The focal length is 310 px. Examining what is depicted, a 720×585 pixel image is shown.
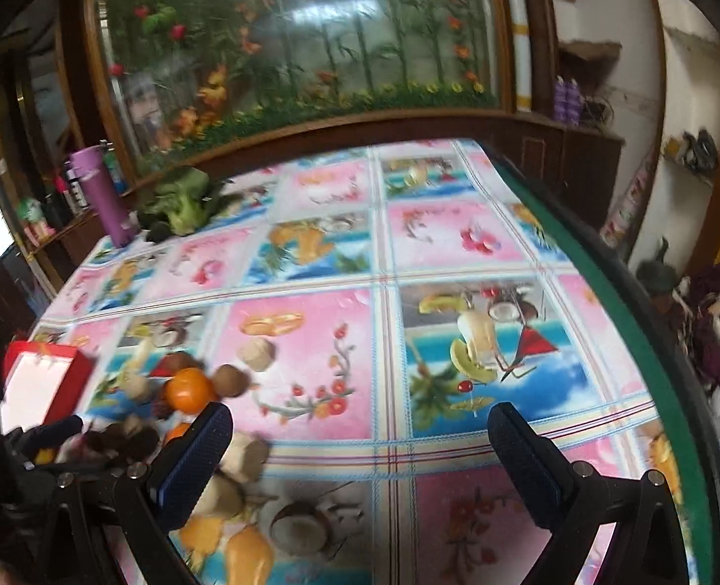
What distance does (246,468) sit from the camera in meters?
0.131

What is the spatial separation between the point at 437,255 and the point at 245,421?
204mm

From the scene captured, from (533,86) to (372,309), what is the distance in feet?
4.856

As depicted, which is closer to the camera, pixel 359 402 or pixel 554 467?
pixel 554 467

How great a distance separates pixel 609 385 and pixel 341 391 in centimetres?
17.6

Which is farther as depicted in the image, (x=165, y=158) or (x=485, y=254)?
(x=165, y=158)

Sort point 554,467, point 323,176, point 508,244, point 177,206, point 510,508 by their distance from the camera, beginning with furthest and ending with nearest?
point 323,176 → point 177,206 → point 508,244 → point 510,508 → point 554,467

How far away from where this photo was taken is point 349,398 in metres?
0.170

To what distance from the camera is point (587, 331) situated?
6.92 inches

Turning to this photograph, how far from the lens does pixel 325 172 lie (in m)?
0.450

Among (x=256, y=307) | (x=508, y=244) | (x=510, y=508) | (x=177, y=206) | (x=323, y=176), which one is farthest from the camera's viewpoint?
(x=323, y=176)

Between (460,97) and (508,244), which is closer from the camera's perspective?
(508,244)

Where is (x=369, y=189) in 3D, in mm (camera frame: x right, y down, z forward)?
(13, -139, 396)

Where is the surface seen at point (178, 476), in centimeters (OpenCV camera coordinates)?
(-5.0, 4.9, 6.1)

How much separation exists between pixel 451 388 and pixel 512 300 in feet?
0.301

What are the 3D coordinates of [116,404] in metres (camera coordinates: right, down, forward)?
(-0.203, 0.088, 0.180)

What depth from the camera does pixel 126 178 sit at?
1.069m

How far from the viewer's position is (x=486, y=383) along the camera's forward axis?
16.4 cm

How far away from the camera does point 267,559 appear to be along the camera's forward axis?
0.100 m

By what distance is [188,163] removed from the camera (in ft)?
3.534

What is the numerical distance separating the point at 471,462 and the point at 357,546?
0.231 ft

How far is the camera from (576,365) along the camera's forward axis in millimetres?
158

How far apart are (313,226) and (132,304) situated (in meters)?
0.236
